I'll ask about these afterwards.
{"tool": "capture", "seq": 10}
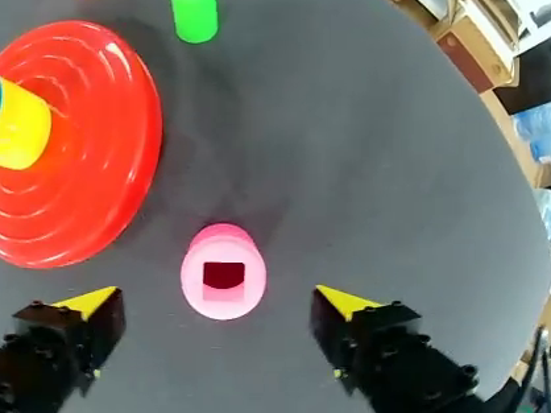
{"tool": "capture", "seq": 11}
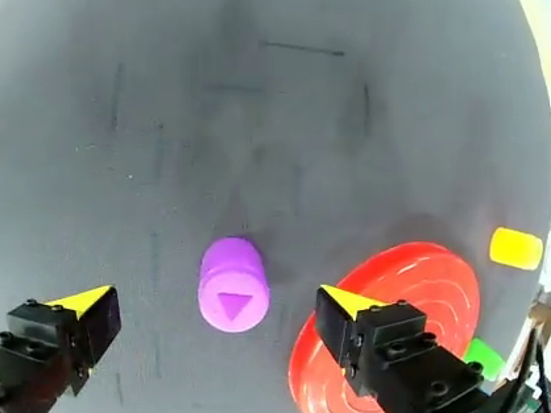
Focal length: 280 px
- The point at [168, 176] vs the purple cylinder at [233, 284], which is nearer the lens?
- The purple cylinder at [233, 284]
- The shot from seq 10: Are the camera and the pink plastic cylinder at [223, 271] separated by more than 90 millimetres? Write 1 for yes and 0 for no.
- 1
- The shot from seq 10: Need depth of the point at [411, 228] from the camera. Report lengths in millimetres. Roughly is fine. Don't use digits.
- One hundred eighty-one millimetres
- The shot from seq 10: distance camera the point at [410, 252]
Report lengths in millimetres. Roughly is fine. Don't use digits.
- One hundred eighty-two millimetres
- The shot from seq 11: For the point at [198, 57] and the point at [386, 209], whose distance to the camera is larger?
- The point at [386, 209]
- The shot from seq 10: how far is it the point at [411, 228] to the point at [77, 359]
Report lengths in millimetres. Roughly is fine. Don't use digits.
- One hundred ninety-nine millimetres
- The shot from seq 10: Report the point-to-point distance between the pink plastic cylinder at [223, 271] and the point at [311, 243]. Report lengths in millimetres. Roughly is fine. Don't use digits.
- Seventy-one millimetres
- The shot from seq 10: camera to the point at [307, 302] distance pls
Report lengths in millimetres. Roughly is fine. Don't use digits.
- One hundred sixty-nine millimetres
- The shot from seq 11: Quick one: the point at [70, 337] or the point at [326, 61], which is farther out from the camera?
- The point at [326, 61]
